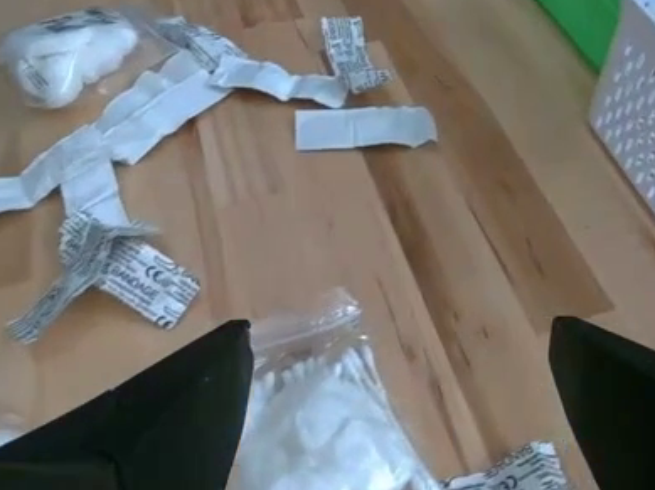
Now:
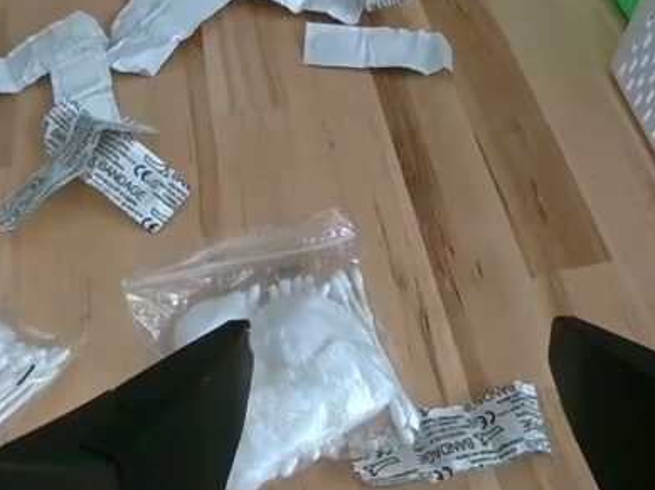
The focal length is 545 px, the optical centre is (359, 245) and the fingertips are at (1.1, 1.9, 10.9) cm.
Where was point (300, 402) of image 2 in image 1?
[323, 488]
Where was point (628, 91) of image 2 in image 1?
[608, 142]
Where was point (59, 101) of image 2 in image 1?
[71, 213]
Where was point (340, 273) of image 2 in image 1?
[350, 351]
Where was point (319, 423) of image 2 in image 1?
out of view
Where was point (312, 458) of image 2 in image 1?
out of view
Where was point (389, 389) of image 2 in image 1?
[409, 465]
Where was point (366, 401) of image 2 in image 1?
[387, 479]
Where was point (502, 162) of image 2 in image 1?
[495, 224]
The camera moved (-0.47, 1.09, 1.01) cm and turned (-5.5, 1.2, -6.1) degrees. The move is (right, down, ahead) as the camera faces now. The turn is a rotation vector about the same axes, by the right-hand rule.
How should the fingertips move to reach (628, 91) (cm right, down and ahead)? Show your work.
In image 1: (608, 142)
Lens distortion: small
Corrected for the turn = (608, 142) rotated by (5.5, -1.2, 6.1) degrees = (612, 115)
Shift in y = 115 − 91 = 24 px
Pixels from centre = 115 − 245 = -130 px
Depth = (focal length × move down − pixels from centre × move ahead) ÷ shift = (545 × 1.09 − (-130) × 1.01) ÷ 24 = (594.05 − (-131.3)) ÷ 24 = 725.35 ÷ 24 = 30.2 cm
Right of the camera = (x − centre x) × depth ÷ focal length = (628 − 359) × 30.2 ÷ 545 = 14.9 cm
Down from the camera = (y − centre y) × depth ÷ focal length = (91 − 245) × 30.2 ÷ 545 = -8.5 cm
From the fingertips = (right, down, depth) − fingertips = (14.9, -8.5, 30.2) − (1.1, 1.9, 10.9) = (13.8, -10.4, 19.3) cm
Would the fingertips close on that exact spot? no
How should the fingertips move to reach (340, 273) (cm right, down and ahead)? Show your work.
In image 1: (350, 351)
Lens distortion: small
Corrected for the turn = (350, 351) rotated by (5.5, -1.2, 6.1) degrees = (330, 296)
Shift in y = 296 − 273 = 23 px
Pixels from centre = 296 − 245 = 51 px
Depth = (focal length × move down − pixels from centre × move ahead) ÷ shift = (545 × 1.09 − 51 × 1.01) ÷ 23 = (594.05 − 51.51) ÷ 23 = 542.54 ÷ 23 = 23.6 cm
Right of the camera = (x − centre x) × depth ÷ focal length = (340 − 359) × 23.6 ÷ 545 = -0.8 cm
Down from the camera = (y − centre y) × depth ÷ focal length = (273 − 245) × 23.6 ÷ 545 = 1.2 cm
From the fingertips = (right, down, depth) − fingertips = (-0.8, 1.2, 23.6) − (1.1, 1.9, 10.9) = (-1.9, -0.7, 12.7) cm
Would the fingertips close on that exact spot? no
